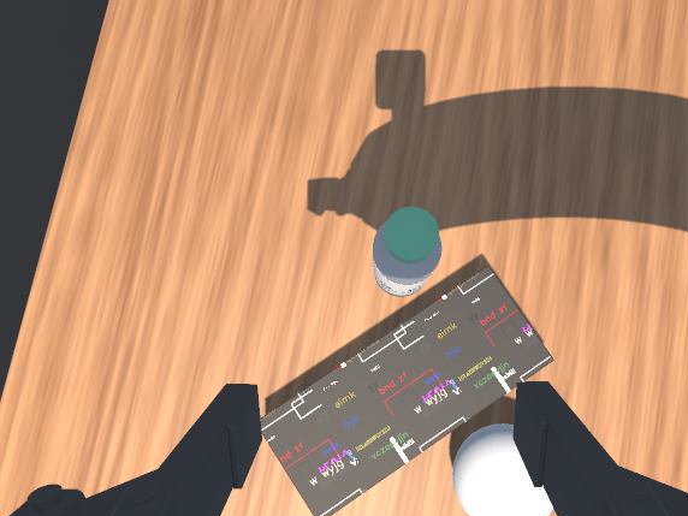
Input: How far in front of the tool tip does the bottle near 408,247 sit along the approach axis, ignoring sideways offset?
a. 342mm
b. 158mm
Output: b
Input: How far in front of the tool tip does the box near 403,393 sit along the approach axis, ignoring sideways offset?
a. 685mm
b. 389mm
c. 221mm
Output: c
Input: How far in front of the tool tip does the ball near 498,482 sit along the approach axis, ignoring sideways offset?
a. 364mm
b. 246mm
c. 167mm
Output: c
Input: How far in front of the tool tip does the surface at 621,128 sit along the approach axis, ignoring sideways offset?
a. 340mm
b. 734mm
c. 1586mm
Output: a
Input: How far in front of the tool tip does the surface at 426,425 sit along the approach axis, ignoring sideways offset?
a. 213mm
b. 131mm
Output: a
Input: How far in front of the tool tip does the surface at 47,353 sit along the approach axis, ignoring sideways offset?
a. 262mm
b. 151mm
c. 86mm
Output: a
